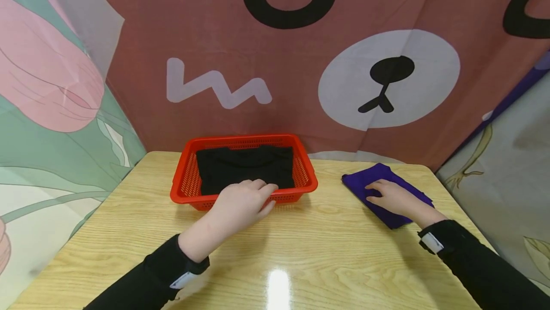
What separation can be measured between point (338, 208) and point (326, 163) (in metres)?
0.204

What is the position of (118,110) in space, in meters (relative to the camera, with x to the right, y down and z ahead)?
(-0.443, -0.140, 0.581)

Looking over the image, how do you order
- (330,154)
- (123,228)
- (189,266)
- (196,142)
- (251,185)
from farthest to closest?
(330,154) > (196,142) > (123,228) > (251,185) > (189,266)

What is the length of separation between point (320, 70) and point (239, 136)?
1.015ft

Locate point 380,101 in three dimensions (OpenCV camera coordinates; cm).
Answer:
(28.8, -16.1, 54.4)

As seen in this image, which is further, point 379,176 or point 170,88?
point 379,176

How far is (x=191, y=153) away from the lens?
604 millimetres

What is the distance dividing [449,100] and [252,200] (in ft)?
1.861

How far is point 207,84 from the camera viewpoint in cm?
54.3

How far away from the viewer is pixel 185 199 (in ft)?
1.504

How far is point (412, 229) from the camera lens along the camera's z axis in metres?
0.503

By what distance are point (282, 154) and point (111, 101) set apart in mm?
506

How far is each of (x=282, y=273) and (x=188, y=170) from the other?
367 mm

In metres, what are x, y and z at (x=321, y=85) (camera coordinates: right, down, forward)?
(0.127, -0.202, 0.535)

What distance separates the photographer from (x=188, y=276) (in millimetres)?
276

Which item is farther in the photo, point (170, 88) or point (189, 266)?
point (170, 88)

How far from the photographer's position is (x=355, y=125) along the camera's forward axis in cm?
60.2

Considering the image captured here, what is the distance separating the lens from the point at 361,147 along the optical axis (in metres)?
0.672

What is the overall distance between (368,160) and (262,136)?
1.248 ft

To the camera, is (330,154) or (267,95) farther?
(330,154)

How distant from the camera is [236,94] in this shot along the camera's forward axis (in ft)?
1.840

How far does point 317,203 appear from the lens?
57.6cm

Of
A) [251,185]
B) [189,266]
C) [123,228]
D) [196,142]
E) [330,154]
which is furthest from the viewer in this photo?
[330,154]
